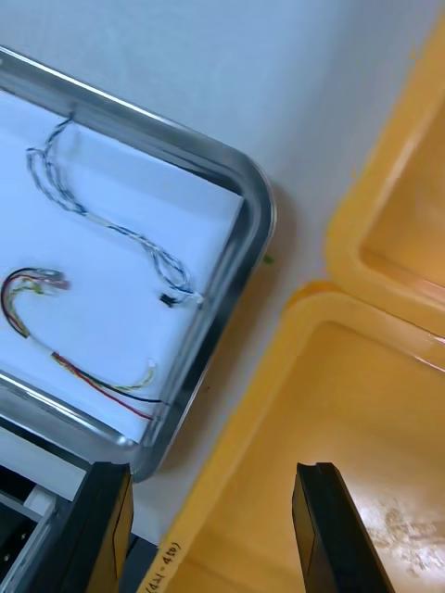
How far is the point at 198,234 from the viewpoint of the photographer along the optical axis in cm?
24.8

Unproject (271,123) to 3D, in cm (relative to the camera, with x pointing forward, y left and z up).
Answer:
(22.5, -3.5, 10.7)

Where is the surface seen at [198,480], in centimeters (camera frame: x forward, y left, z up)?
(22.3, 1.0, -11.3)

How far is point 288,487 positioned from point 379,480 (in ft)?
0.22

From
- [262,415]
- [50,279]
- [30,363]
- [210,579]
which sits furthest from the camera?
[210,579]

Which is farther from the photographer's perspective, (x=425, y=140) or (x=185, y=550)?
(x=185, y=550)

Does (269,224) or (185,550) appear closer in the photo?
(269,224)

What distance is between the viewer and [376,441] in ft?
0.86

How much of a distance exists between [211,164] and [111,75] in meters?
0.10

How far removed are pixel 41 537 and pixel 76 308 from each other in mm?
510

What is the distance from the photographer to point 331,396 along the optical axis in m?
0.26

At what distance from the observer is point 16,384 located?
12.07 inches

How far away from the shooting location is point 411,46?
202 mm

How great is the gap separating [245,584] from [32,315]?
0.30 meters

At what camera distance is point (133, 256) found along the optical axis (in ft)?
0.85

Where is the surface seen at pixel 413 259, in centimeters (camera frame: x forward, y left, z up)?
(22.9, -12.5, 2.3)

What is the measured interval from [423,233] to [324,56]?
4.77 inches

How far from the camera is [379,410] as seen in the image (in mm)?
257

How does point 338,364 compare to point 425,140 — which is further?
point 338,364

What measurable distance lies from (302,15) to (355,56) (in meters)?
0.04

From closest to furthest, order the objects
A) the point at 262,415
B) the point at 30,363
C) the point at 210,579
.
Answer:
the point at 262,415
the point at 30,363
the point at 210,579

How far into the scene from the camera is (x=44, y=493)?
1.998 feet

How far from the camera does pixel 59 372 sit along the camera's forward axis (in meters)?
0.30
